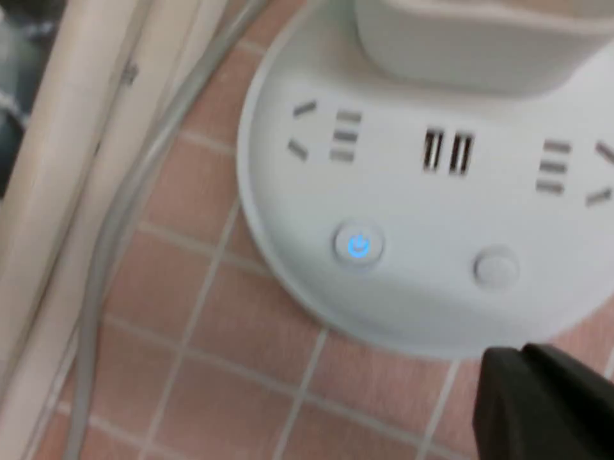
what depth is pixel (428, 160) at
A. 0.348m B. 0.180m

B

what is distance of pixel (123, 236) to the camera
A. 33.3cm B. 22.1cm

B

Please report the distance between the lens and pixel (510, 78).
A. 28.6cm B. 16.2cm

B

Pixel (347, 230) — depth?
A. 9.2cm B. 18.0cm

B

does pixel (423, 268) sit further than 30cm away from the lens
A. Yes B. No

B

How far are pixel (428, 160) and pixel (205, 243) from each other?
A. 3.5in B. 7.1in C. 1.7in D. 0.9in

A

